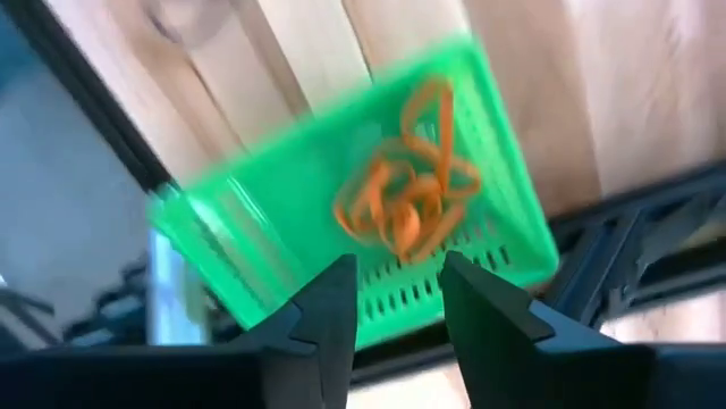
**What's the camera depth reading for the spot at pixel (584,317)?**
6.2 inches.

**Camera-to-spot at pixel (144,105) range?**
7.7 inches.

**Estimate depth: the spot at pixel (285,125).**
7.7 inches.

**Identify whichever of the spot at pixel (532,22) and the spot at pixel (155,277) lies farther from the camera.**
The spot at pixel (155,277).

